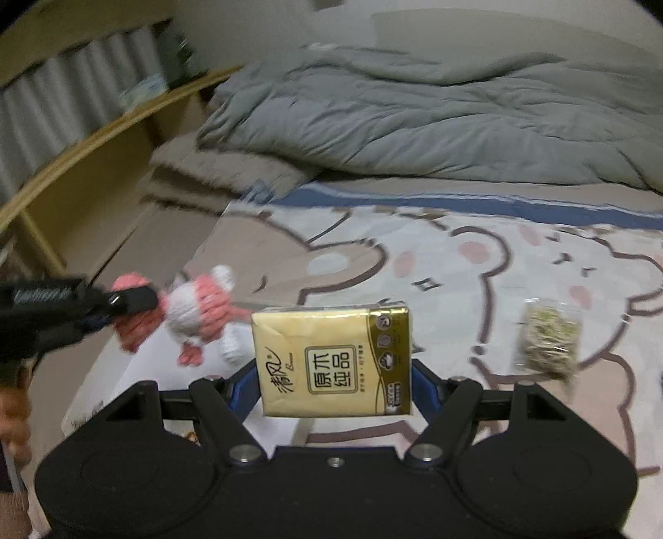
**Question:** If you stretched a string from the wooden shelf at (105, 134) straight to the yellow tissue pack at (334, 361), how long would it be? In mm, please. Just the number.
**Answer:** 848

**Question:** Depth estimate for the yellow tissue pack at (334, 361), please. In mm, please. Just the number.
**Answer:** 120

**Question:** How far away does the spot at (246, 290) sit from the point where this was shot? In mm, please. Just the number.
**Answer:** 470

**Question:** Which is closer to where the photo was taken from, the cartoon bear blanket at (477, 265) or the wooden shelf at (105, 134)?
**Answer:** cartoon bear blanket

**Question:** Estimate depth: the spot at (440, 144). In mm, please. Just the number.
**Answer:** 569

